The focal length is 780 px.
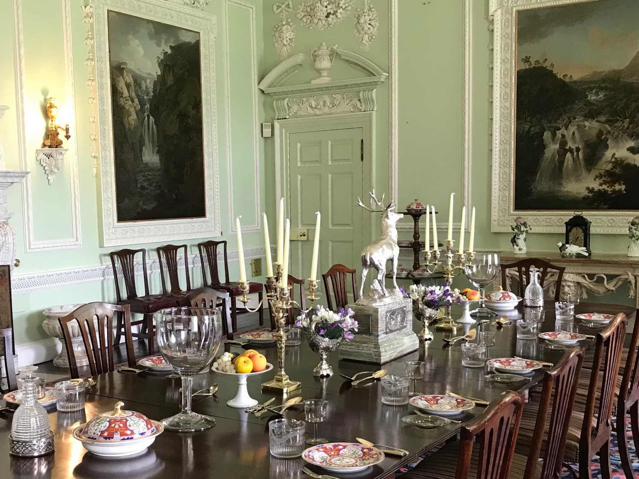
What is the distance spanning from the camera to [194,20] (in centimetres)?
839

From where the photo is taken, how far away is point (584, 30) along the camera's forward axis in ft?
25.6

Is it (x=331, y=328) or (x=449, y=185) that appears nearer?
(x=331, y=328)

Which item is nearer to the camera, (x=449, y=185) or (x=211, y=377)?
(x=211, y=377)

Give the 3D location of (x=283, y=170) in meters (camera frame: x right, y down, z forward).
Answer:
(-0.43, -0.82, 9.44)

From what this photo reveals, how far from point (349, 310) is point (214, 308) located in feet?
1.78

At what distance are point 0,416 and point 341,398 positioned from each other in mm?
1200

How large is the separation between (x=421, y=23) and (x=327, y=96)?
132cm

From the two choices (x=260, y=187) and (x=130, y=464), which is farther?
(x=260, y=187)

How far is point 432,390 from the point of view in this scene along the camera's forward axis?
113 inches

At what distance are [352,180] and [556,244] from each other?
2.38 meters

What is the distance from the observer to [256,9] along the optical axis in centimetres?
938

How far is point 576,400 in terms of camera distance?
3872mm

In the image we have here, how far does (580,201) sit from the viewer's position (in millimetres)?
7873

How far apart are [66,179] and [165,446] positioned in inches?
203

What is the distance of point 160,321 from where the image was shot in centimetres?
242

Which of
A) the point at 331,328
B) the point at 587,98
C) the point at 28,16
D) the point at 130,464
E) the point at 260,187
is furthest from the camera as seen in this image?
the point at 260,187

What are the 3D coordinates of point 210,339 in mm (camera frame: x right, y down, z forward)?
(-339, 310, 2406)

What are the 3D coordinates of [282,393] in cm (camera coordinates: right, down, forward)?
(-14, 57, 286)

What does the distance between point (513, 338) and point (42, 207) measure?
4.44 meters

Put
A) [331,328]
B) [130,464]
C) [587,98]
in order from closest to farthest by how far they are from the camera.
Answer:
[130,464], [331,328], [587,98]

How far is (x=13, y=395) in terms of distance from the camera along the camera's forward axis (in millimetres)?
2759

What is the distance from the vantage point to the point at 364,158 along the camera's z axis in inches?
352
